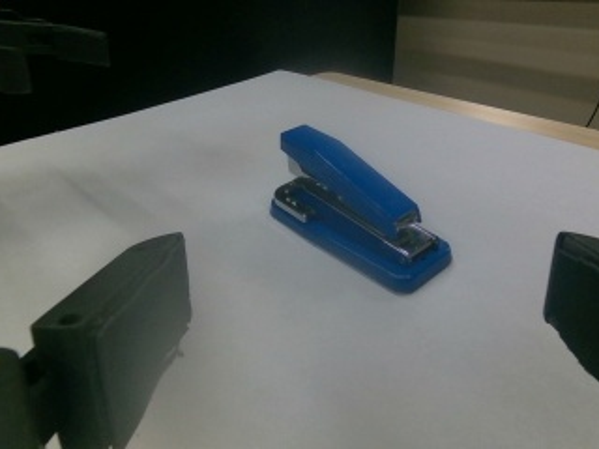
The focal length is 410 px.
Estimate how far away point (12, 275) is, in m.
0.266
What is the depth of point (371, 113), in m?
0.467
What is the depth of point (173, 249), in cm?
8.5
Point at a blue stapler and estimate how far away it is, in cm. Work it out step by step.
Location: (339, 204)
Opposite edges: (330, 251), (380, 174)
Size in the image = √((380 - 330)² + (251 - 174)²) = 92 px
Physical size ≈ 5.7 cm
Depth = focal length × physical size / size in the image = 410 × 5.7 / 92 = 25.4 cm
